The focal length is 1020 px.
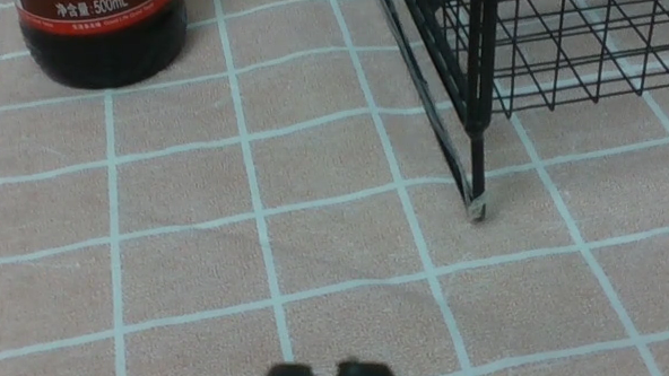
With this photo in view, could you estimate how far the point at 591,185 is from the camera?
33.8 centimetres

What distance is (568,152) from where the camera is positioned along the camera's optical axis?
0.350 m

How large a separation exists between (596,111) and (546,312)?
9.6 centimetres

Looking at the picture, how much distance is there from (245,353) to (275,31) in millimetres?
162

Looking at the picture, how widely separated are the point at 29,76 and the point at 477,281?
0.651 feet

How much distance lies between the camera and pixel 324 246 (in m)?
0.323

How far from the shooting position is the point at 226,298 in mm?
310

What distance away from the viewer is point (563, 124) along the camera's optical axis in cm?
36.1

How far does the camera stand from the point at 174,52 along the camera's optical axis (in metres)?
0.400

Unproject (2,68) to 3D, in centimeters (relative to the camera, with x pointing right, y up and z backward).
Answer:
(-13.2, 4.8, -40.3)

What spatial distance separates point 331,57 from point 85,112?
97mm

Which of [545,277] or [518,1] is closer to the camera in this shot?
[545,277]

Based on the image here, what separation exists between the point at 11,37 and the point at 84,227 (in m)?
0.123

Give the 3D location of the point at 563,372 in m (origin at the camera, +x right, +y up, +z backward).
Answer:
(0.063, -0.051, -0.285)

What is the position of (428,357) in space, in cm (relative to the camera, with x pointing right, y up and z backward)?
(2.7, -4.8, -29.1)

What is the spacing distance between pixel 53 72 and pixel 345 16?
11.9 cm

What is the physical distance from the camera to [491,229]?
1.069 feet

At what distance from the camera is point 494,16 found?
27.7cm

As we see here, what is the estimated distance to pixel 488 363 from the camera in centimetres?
28.8
